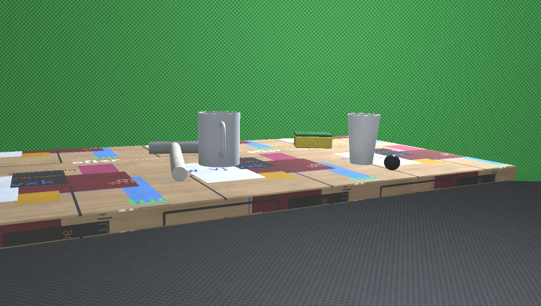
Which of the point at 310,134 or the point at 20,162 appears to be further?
the point at 310,134

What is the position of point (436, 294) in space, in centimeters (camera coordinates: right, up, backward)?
(75.4, -64.4, -201.9)

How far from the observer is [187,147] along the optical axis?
38.73 inches

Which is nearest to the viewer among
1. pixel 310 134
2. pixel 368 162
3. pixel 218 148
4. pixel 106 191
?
pixel 106 191

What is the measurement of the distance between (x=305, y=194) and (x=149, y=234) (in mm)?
2223

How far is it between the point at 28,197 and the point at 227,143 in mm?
352

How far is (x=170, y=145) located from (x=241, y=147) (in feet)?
0.635

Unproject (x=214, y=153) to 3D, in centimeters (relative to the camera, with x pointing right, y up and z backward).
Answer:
(-10.5, -0.2, -84.0)

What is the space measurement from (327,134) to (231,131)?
1.128 ft

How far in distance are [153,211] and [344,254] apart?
2038 mm

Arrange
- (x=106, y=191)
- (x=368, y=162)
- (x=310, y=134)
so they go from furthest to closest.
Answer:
(x=310, y=134) > (x=368, y=162) > (x=106, y=191)

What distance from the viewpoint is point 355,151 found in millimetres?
901

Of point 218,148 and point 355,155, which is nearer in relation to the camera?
point 218,148

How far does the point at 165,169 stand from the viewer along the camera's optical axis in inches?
32.15

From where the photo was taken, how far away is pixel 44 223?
0.519 metres

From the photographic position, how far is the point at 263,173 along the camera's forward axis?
797 millimetres

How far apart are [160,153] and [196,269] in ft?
4.559

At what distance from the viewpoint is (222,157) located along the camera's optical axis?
0.819 metres

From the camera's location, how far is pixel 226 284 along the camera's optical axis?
81.62 inches

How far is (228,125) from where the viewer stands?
2.749ft

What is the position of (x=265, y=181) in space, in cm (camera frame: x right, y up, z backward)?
(-0.9, -4.7, -73.6)

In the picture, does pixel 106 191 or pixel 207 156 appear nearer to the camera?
pixel 106 191

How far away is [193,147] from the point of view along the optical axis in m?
0.987
